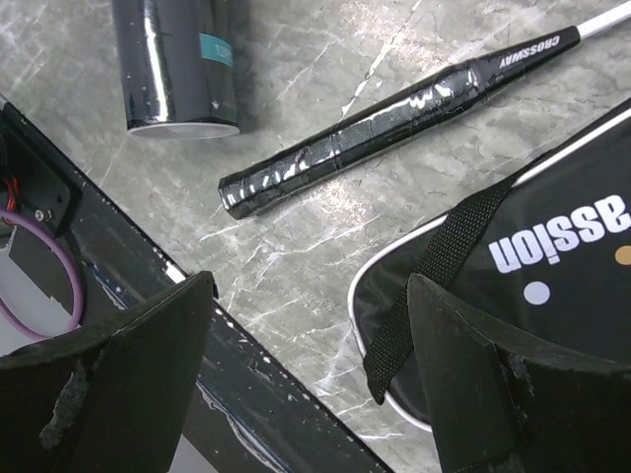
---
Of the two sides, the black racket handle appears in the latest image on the right.
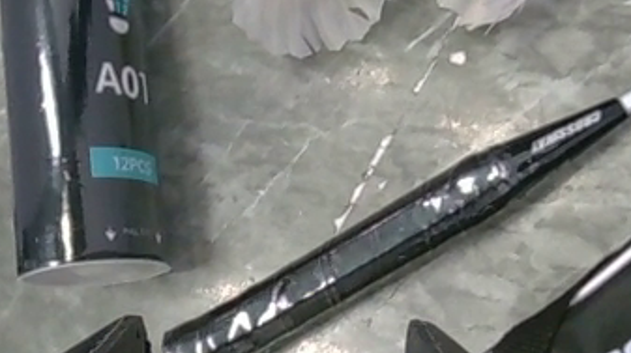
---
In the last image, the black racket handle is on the left.
